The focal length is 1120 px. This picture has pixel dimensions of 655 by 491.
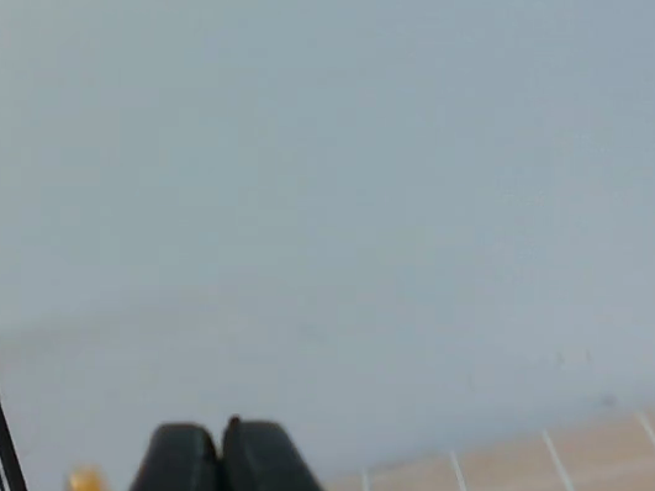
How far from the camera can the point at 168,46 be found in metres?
0.554

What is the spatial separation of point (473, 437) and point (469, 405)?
19 mm

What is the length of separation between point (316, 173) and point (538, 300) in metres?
0.138

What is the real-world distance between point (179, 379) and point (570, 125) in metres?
0.245

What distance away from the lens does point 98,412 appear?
2.021 ft

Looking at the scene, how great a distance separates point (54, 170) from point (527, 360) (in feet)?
0.898

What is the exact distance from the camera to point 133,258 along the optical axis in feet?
1.934

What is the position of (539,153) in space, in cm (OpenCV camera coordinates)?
(10.7, -4.7, 58.9)

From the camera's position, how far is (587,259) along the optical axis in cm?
61.0

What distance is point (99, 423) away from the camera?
618 millimetres

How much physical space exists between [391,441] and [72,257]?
0.671 ft

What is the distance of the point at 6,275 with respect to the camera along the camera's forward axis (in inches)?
23.09

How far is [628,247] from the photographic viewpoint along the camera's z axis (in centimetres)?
61.0

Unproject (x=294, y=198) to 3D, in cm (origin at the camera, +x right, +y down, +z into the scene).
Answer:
(-1.7, -2.5, 58.7)

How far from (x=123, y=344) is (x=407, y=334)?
0.506ft

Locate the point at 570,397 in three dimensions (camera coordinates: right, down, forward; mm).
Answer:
(130, 83, 635)

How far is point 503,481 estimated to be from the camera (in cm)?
58.3

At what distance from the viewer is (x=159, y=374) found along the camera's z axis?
612 mm
